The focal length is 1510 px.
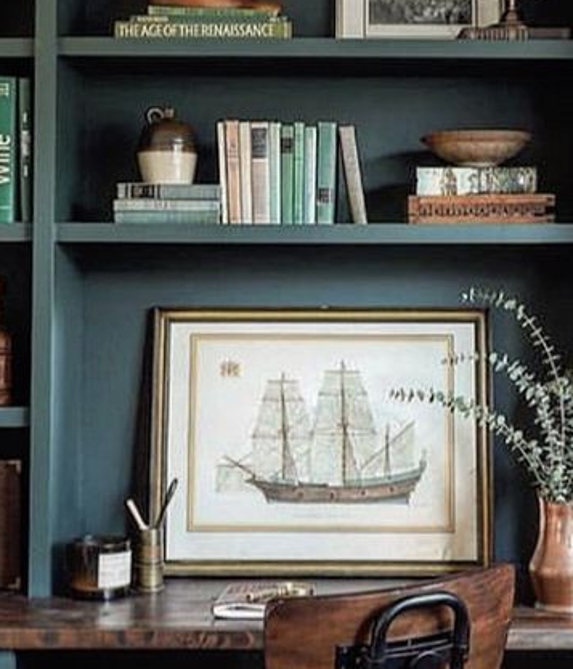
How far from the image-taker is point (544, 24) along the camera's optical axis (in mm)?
3374

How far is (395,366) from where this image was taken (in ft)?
11.1

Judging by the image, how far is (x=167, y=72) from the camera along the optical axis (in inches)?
133

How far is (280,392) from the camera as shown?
3.39m

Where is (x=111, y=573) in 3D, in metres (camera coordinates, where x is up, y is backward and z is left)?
(-0.48, -3.09, 0.35)

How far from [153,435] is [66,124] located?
71 cm

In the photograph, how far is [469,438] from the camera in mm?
3357

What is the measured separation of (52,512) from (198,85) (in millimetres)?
1011

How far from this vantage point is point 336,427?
11.1ft

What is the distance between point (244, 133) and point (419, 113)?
17.7 inches

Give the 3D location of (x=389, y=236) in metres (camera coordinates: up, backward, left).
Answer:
(0.20, -3.09, -0.21)

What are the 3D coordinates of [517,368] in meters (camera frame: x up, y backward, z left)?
(-0.07, -3.04, -0.47)

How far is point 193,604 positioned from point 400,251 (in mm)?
909

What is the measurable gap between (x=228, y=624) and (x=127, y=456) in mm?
692

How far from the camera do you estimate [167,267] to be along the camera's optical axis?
3.42 metres

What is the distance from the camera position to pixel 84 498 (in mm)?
3443

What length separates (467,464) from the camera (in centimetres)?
335

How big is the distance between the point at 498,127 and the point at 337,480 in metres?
0.87
